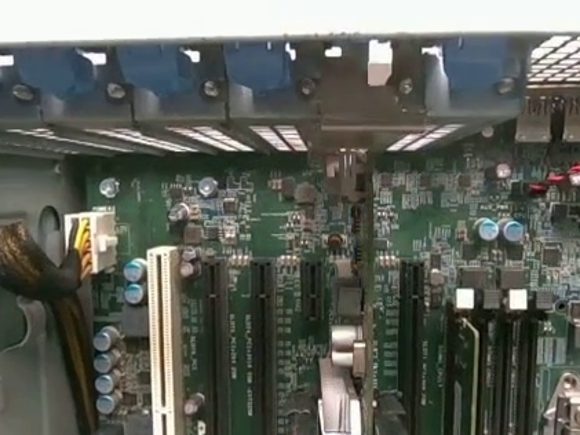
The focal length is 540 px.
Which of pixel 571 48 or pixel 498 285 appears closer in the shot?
pixel 571 48

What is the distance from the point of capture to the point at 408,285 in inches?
8.46

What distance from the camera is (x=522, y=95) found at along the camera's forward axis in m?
0.11

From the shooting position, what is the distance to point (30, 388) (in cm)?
20.1

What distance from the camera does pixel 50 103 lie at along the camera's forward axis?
4.65 inches

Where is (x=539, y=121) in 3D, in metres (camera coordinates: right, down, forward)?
(0.093, -0.036, 0.200)

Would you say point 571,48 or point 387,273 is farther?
point 387,273

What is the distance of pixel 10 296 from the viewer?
19.1 cm

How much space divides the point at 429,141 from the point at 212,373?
0.13 metres

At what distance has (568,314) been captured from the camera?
21.8cm

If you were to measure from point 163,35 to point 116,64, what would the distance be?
42 millimetres

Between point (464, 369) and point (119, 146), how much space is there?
159 mm

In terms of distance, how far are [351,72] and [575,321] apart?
6.45 inches

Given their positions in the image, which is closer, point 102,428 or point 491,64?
point 491,64

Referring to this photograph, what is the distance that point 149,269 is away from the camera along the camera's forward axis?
0.22 m

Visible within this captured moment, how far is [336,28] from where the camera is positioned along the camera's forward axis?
7.4cm

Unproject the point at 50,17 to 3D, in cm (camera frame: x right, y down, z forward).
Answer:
(-3.3, -2.7, 7.6)
